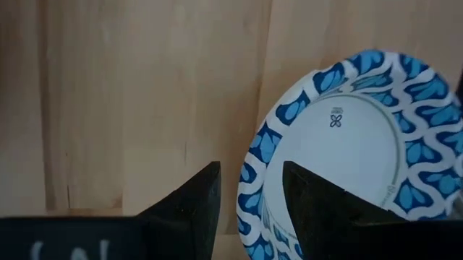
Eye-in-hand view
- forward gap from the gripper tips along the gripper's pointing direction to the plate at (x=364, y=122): 10.2 cm.
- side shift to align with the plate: Right by 10.6 cm.
